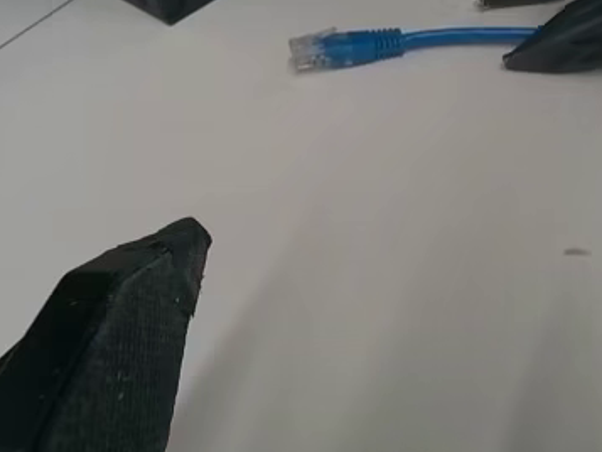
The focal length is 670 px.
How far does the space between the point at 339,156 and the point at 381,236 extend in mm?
35

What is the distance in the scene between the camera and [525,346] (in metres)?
0.157

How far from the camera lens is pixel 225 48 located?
0.843 feet

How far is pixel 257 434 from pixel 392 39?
0.146 metres

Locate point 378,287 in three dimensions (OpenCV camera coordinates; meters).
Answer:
(0.021, 0.016, 0.177)

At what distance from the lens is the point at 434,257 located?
18.0cm

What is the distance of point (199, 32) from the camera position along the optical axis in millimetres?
266

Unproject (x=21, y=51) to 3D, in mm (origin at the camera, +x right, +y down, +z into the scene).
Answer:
(-109, -69, 270)

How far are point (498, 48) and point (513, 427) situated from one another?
0.466 ft

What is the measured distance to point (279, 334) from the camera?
0.567 ft

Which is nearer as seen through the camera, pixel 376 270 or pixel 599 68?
pixel 376 270

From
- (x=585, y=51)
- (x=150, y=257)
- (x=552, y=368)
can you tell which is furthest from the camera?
(x=585, y=51)

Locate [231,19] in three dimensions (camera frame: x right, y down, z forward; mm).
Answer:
(-27, -83, 268)

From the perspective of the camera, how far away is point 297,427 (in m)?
0.156

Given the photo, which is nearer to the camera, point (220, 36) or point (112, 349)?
point (112, 349)

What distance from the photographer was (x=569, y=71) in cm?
21.8

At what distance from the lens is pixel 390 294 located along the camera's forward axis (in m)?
0.175

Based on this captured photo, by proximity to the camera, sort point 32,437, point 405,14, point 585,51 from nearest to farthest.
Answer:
point 32,437 < point 585,51 < point 405,14

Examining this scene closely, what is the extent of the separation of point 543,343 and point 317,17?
162 mm

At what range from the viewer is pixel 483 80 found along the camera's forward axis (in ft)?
0.731

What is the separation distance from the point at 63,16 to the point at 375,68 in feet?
0.451

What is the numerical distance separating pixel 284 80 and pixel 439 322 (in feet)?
0.370

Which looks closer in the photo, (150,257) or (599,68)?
(150,257)
